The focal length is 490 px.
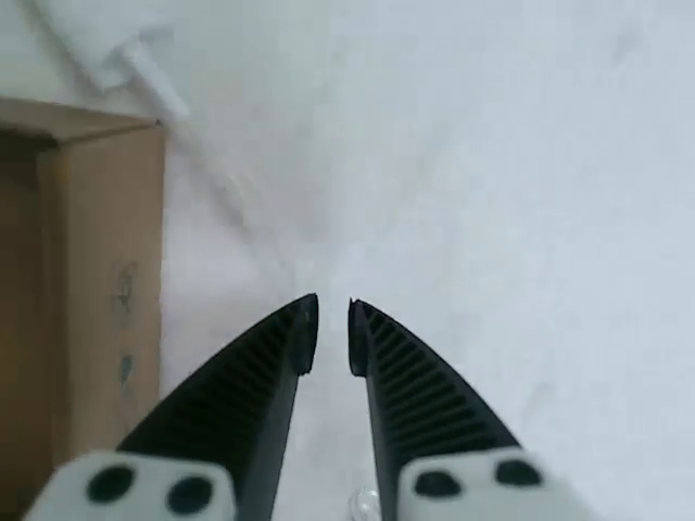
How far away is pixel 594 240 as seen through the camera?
0.152 metres

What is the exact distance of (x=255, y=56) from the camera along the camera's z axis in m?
0.134

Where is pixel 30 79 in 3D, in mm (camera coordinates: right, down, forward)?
(-90, -50, 135)

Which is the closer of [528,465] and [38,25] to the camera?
[528,465]

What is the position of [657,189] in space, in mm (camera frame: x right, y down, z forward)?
(91, -22, 150)

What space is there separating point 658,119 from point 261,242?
0.124m

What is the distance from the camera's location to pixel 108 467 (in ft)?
0.245

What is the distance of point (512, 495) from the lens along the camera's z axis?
7.2 centimetres

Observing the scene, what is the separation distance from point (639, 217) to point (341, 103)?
0.319 feet

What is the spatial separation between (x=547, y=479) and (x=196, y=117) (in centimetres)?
12.3

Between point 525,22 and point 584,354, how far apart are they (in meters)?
0.104

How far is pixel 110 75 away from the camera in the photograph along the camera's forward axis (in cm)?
13.5

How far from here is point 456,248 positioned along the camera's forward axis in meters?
0.151

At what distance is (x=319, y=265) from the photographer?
15.2 centimetres

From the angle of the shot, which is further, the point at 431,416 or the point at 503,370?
the point at 503,370

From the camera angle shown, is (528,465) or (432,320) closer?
(528,465)

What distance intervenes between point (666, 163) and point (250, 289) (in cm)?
13.2

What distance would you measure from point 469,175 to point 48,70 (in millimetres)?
122

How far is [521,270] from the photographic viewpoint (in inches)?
6.04

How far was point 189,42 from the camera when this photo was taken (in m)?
0.133

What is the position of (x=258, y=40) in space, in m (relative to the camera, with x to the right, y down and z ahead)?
(-0.026, -0.059, 0.132)
